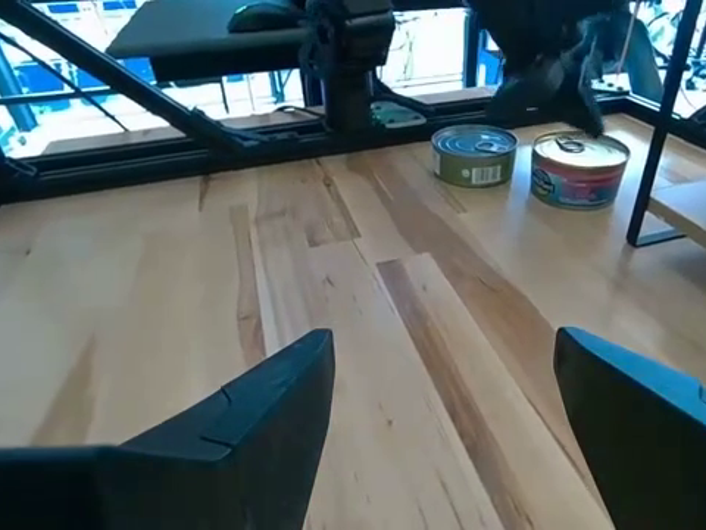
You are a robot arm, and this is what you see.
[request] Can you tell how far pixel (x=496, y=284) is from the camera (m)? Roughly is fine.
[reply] 0.33 m, roughly.
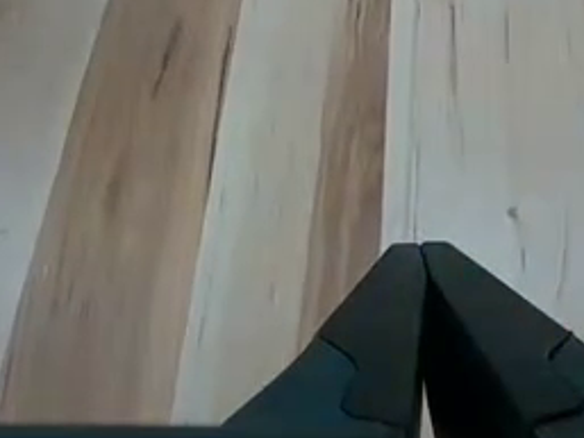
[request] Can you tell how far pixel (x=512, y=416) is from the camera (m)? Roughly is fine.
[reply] 0.06 m, roughly.
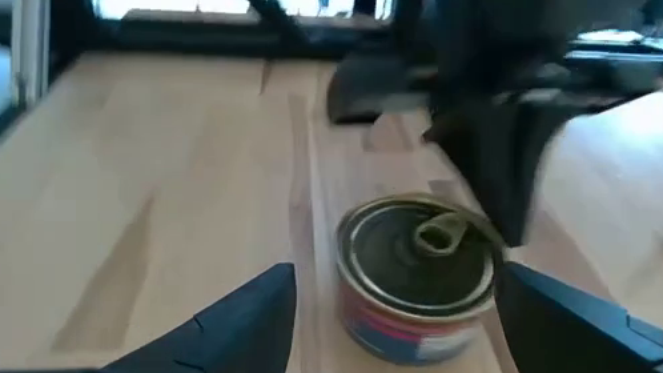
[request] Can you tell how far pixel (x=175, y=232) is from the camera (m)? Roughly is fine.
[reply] 0.27 m, roughly.
